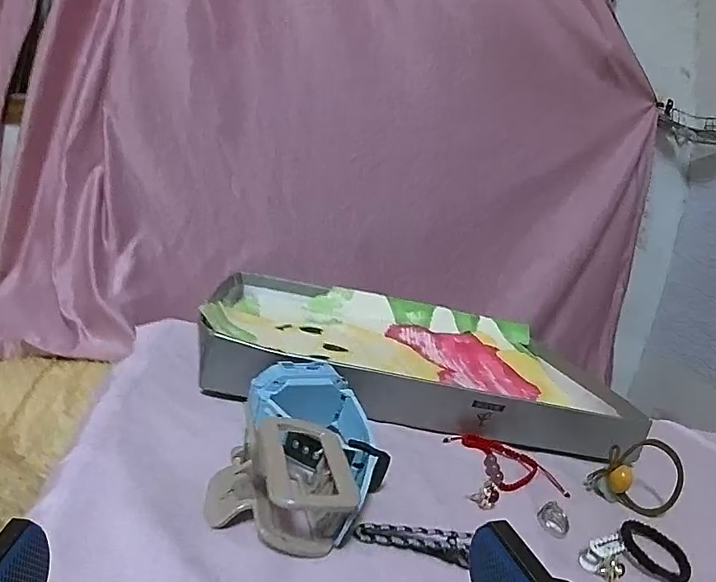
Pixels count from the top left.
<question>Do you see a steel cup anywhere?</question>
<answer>no</answer>
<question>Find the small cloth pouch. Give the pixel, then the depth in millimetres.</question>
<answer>small cloth pouch not found</answer>
